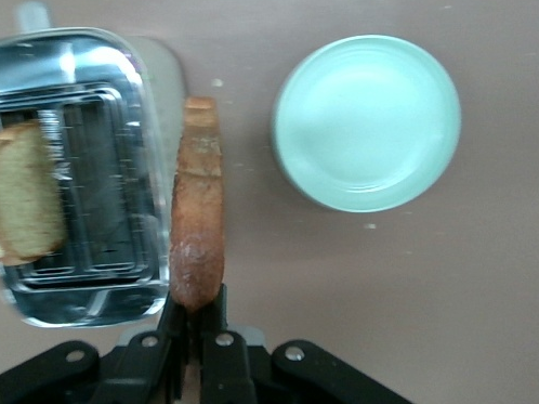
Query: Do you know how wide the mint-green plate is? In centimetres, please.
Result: 20.5
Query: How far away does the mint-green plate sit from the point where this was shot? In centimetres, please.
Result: 47.8
